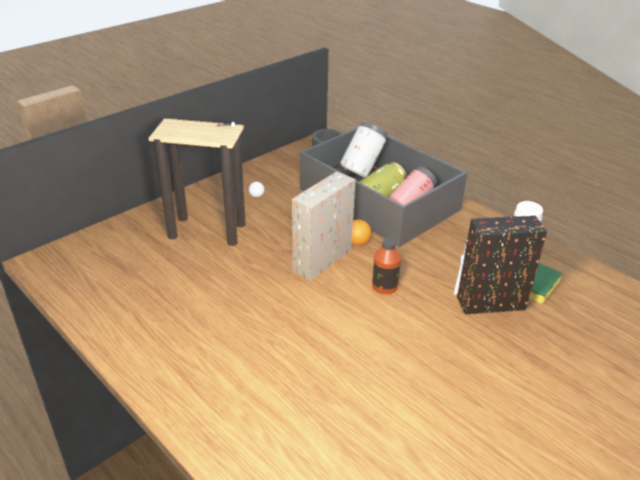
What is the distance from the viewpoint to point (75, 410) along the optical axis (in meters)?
1.987

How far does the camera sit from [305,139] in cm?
214.0

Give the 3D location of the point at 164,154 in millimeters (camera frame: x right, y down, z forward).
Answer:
(-366, -201, 1539)

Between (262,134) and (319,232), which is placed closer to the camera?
(319,232)

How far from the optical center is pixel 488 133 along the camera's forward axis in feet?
13.739

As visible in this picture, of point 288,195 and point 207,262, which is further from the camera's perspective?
point 288,195

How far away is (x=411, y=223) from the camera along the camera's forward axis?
5.434 ft

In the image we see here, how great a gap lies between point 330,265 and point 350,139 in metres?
0.498

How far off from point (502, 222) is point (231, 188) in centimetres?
63.0

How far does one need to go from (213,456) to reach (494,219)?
737 mm

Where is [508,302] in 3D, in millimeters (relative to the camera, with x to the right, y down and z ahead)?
(420, 139, 1459)

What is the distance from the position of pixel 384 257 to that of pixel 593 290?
511 mm

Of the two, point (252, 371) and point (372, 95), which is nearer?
point (252, 371)

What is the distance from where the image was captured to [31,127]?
2283 millimetres

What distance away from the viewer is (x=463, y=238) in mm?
1703

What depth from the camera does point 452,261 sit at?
5.325 ft

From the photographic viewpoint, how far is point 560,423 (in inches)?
48.25
